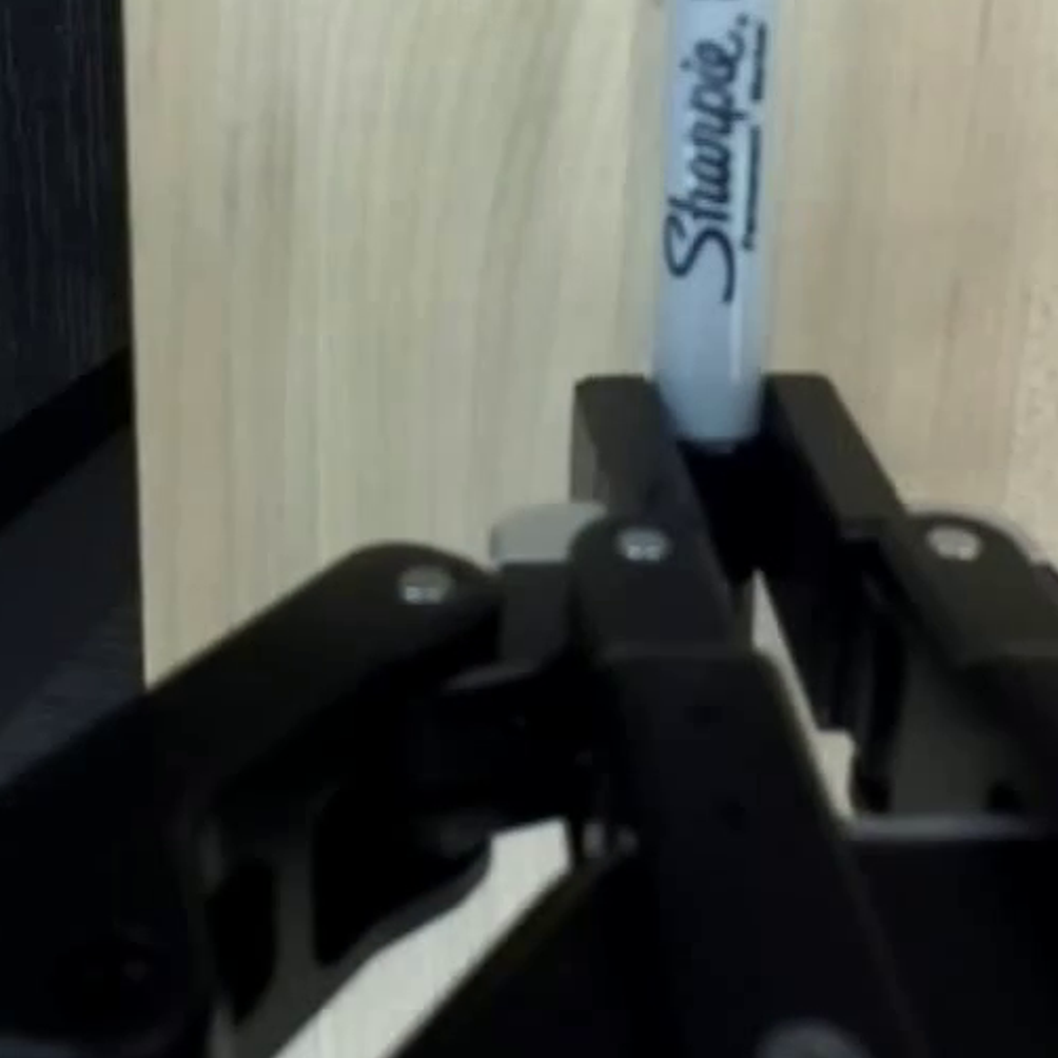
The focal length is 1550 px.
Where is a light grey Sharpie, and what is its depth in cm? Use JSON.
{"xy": [726, 45], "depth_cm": 15.6}
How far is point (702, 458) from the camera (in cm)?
16.4
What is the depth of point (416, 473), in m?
0.201
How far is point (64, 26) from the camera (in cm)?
109.7
